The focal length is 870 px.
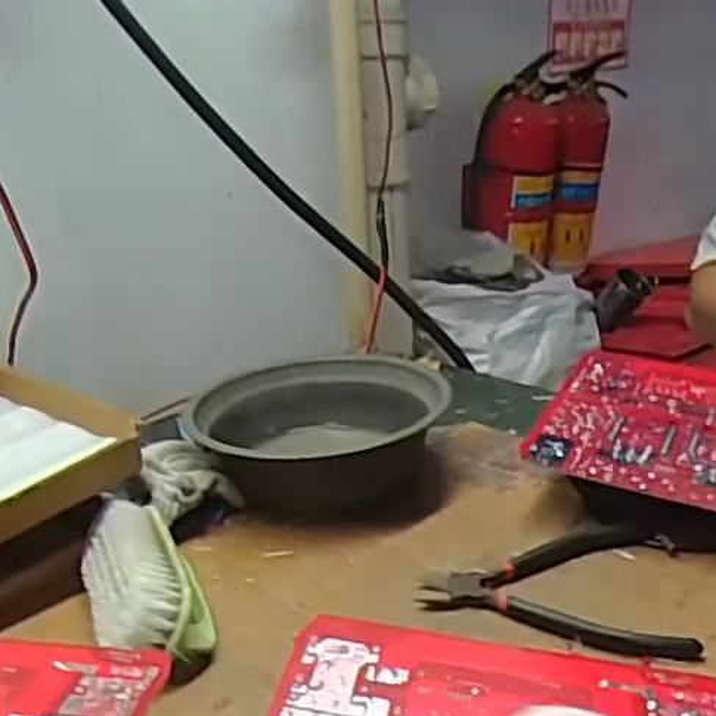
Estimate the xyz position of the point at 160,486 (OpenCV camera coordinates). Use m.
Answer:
(-0.128, 0.083, 0.560)

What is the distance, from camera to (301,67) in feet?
2.91

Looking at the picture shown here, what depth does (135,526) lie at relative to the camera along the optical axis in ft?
1.62

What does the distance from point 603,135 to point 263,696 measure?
1222 mm

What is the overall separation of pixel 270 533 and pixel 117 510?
0.344 ft

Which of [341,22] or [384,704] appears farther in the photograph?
[341,22]

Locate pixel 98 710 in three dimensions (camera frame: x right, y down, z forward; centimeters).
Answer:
(-10.6, 14.4, 35.3)

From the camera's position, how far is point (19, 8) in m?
0.64

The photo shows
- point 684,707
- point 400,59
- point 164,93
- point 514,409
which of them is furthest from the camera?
point 400,59

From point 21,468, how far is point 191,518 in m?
0.11

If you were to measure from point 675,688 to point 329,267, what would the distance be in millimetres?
593

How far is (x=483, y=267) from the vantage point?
1.34 meters

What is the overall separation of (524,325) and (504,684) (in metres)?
0.88

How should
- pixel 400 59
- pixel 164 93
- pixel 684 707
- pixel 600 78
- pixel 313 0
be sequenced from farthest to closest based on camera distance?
1. pixel 600 78
2. pixel 400 59
3. pixel 313 0
4. pixel 164 93
5. pixel 684 707

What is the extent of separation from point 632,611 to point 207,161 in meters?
0.49

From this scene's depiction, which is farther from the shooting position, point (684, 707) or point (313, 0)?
point (313, 0)

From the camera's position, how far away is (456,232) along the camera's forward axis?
1.44 metres

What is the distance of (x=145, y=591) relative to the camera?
434 millimetres

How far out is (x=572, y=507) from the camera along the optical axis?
0.58 m

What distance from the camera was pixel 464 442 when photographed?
68.3 centimetres

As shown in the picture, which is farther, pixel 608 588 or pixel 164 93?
pixel 164 93

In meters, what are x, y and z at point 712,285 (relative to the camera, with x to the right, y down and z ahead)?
(0.368, -0.075, 0.897)

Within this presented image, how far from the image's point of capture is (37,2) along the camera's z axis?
24.78 inches
